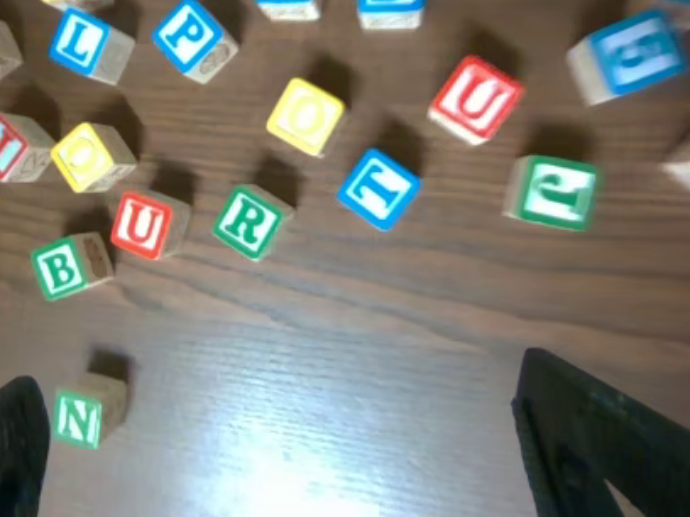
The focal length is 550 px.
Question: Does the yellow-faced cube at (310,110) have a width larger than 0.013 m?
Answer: Yes.

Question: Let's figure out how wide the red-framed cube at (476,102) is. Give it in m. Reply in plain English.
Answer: The true width of the red-framed cube at (476,102) is 0.032 m.

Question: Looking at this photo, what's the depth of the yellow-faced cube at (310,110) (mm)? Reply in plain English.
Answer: From where the picture was taken, the yellow-faced cube at (310,110) is about 271 mm away.

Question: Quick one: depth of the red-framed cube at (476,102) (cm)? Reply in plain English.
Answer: The red-framed cube at (476,102) has a depth from the camera of 25.3 cm.

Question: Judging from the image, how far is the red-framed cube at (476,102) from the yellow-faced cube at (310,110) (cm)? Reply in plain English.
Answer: The actual distance between the red-framed cube at (476,102) and the yellow-faced cube at (310,110) is close to 7.7 cm.

